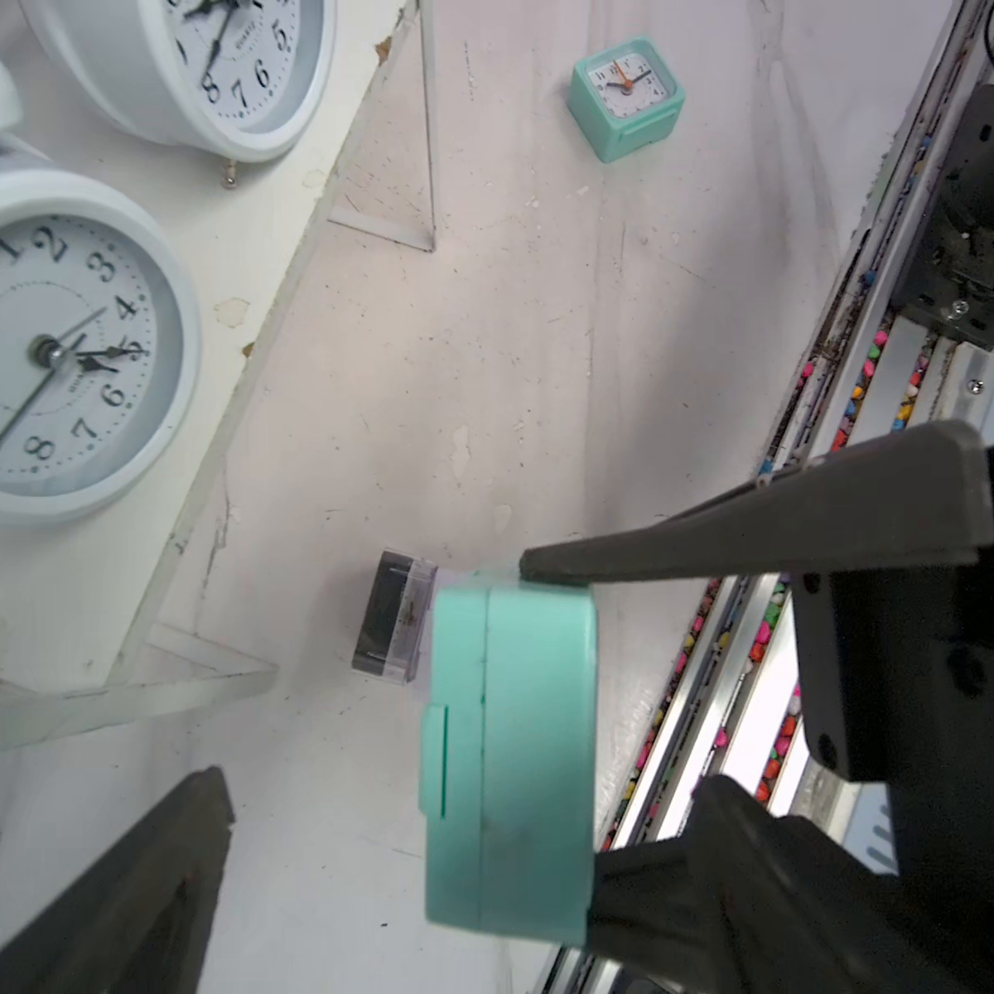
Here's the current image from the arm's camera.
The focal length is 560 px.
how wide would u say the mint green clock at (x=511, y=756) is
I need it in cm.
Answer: 3.2 cm
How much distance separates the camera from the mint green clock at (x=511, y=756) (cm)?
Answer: 10.0 cm
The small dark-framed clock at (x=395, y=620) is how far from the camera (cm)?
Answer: 27.5 cm
